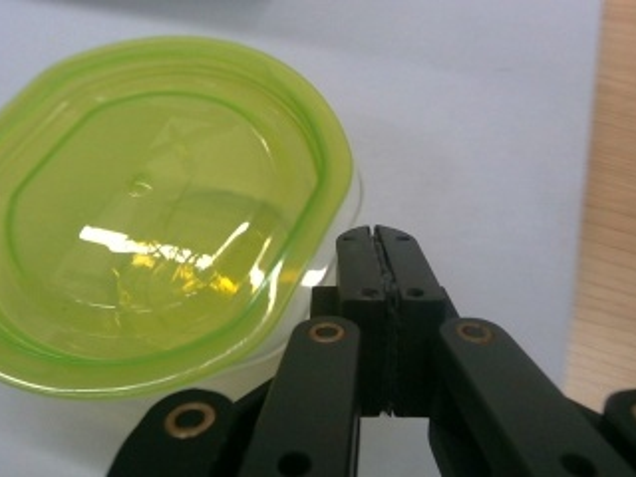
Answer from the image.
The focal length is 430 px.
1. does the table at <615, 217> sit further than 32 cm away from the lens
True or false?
false
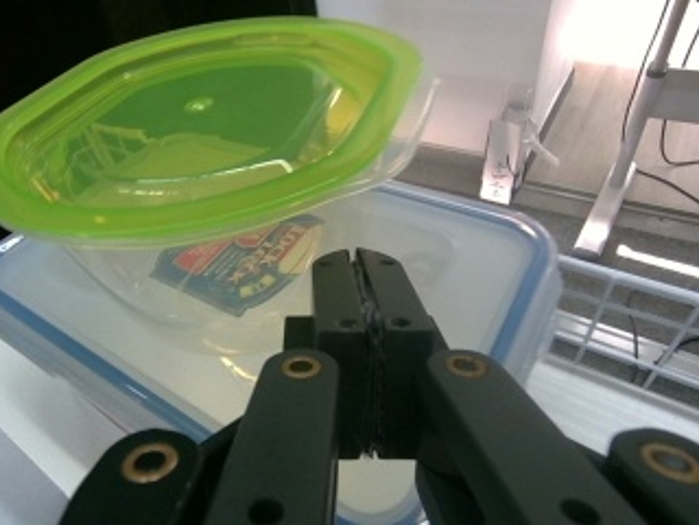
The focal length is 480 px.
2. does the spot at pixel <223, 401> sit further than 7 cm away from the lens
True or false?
true
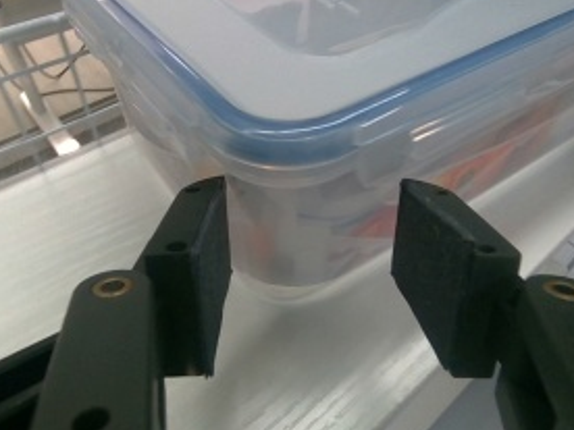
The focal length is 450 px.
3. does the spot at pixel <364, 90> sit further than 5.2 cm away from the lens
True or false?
true
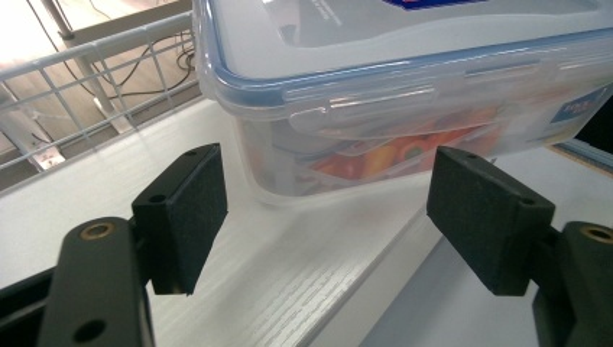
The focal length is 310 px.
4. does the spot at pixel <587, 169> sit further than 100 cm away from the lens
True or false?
false
